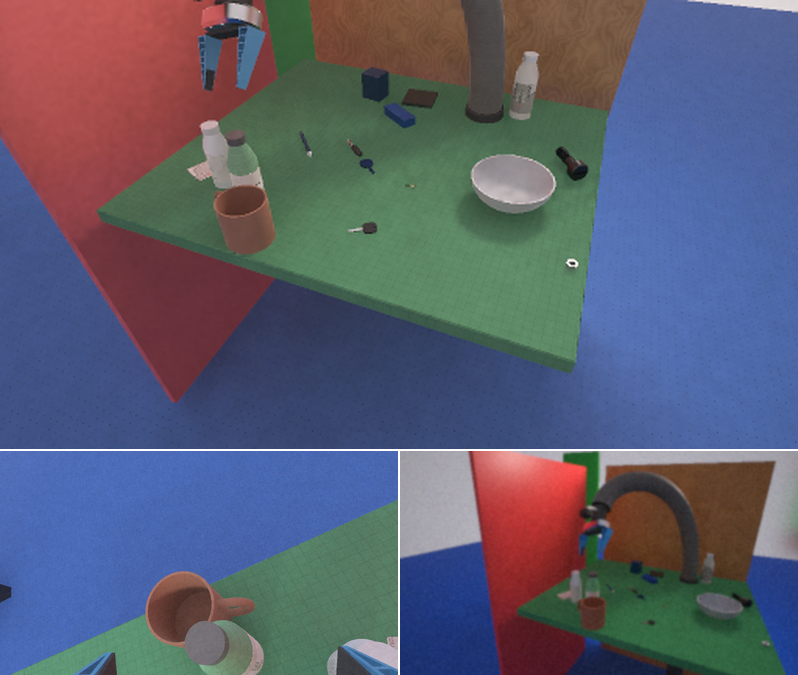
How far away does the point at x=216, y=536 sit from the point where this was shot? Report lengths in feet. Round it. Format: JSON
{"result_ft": 4}
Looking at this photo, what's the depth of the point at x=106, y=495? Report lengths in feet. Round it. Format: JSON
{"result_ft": 6}
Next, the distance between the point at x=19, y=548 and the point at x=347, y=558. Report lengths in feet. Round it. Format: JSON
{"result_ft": 7}
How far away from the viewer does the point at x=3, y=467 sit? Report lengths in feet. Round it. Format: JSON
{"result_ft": 7}
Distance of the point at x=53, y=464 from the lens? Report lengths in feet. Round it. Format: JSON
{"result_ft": 7}
